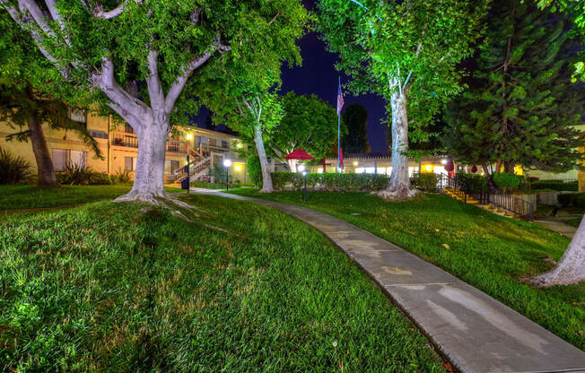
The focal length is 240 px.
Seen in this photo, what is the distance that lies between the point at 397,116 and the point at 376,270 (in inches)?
451

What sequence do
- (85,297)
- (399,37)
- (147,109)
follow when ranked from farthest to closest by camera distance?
(399,37)
(147,109)
(85,297)

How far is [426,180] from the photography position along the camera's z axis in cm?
1595

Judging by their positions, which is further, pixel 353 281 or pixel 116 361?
pixel 353 281

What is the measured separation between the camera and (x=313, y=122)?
26.5 metres

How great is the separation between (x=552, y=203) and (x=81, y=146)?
35222 millimetres

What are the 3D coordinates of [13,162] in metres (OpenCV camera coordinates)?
(-14.32, -1.22, 12.19)

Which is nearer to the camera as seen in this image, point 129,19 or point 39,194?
point 129,19

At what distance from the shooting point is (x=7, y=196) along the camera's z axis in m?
8.27

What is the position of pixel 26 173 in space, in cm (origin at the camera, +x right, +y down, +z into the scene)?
(-1425, -70, 1275)

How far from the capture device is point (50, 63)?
650 cm

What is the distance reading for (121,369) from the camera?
1703 mm

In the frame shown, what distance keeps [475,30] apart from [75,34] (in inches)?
696

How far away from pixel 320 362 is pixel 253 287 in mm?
1301

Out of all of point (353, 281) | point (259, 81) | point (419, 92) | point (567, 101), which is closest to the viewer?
point (353, 281)

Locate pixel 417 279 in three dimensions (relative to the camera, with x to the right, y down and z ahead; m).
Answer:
(1.79, 1.33, 3.41)

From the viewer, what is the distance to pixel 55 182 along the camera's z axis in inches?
435

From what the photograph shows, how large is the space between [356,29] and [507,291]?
498 inches

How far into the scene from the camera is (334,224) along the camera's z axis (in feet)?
23.1

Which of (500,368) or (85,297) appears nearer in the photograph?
(500,368)

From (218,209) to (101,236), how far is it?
164 inches

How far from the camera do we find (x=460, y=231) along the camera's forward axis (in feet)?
23.0

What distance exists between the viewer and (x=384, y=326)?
2344 millimetres
